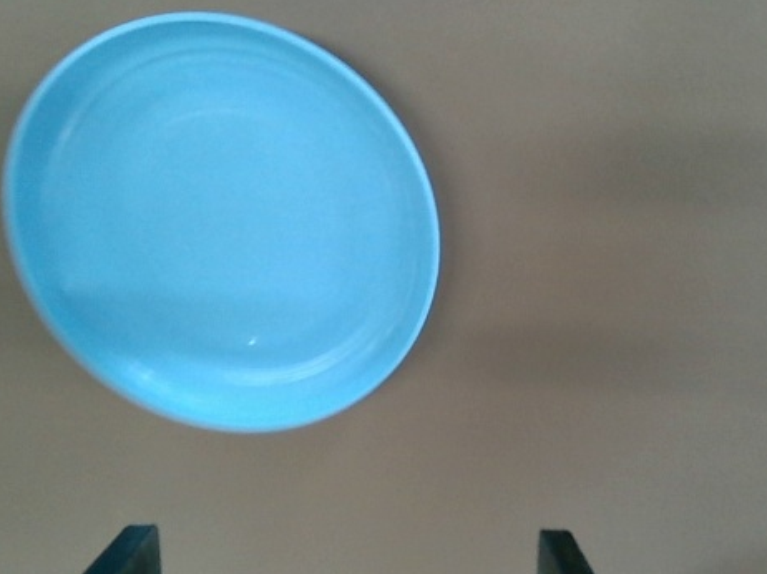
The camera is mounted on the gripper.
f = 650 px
- Estimate the blue plate at column 221, row 218's real width, not how big it looks in the image.
- 20 cm.
